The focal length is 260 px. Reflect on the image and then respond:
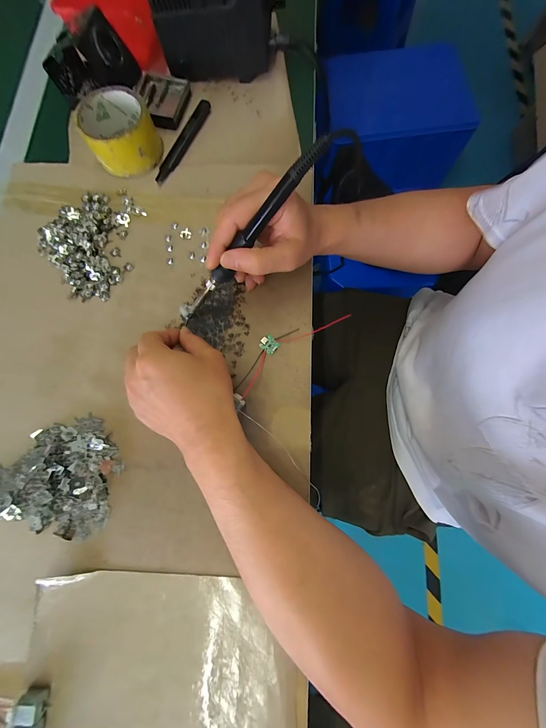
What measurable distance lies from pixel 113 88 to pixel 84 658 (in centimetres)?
61.1

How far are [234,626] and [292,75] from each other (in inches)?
27.29

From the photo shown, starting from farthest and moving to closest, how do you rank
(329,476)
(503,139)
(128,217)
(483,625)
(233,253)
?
1. (503,139)
2. (483,625)
3. (329,476)
4. (128,217)
5. (233,253)

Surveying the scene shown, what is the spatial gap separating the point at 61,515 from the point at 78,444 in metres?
0.069

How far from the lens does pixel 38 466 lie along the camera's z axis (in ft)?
0.874

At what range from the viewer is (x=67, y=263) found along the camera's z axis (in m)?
0.320

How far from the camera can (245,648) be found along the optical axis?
9.47 inches

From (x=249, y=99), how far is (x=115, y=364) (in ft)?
1.350

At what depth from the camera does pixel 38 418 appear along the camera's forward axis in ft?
0.931

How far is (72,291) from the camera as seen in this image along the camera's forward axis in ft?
1.037

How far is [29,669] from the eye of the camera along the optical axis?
24.0cm

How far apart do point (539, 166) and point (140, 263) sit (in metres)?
0.403

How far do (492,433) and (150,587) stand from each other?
35.5 cm

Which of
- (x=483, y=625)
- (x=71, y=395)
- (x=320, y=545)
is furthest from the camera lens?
(x=483, y=625)

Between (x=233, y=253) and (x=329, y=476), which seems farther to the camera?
(x=329, y=476)

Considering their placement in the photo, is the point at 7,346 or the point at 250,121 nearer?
the point at 7,346

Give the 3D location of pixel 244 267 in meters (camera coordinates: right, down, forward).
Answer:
(-0.026, -0.088, 0.243)

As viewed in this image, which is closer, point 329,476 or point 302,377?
point 302,377

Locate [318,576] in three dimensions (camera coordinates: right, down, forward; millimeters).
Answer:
(33, 155, 193)

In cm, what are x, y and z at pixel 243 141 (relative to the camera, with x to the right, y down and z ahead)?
(-4.0, -30.1, 35.8)

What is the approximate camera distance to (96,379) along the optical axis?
11.64 inches

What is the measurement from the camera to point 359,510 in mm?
417

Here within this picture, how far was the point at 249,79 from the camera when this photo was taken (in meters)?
0.389
